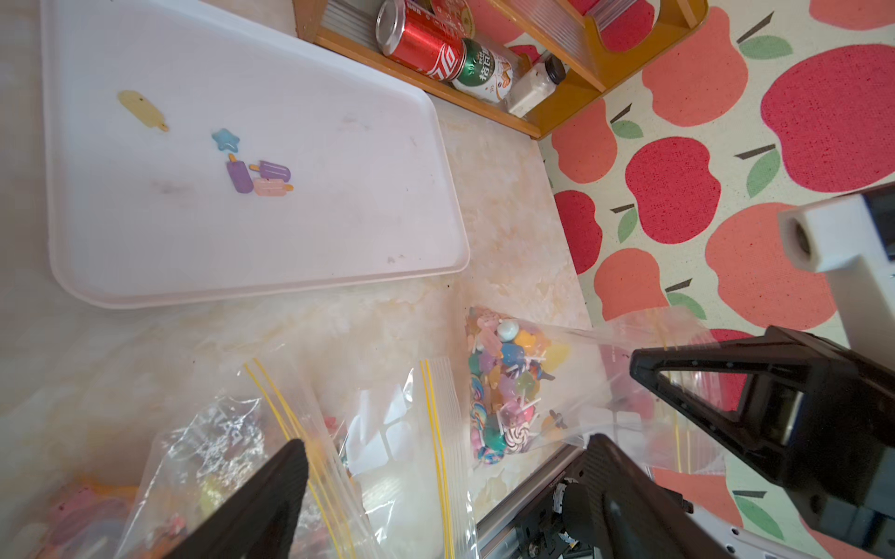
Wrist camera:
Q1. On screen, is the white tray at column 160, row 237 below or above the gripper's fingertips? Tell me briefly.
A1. In the image, the white tray at column 160, row 237 is above the gripper's fingertips.

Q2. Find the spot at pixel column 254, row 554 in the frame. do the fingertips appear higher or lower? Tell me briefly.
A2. In the frame, the fingertips appear higher than the spot at pixel column 254, row 554.

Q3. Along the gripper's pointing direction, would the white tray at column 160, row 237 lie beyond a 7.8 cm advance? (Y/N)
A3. Y

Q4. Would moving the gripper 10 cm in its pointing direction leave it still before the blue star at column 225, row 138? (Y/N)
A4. Y

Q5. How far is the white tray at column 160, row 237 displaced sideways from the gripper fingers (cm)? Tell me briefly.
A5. From here, 21.7 cm left.

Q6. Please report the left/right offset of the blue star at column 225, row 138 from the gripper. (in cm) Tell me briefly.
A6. Just about 19.9 cm left.

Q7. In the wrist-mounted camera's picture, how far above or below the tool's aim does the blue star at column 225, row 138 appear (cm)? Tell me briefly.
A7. 6.2 cm up in the wrist view.

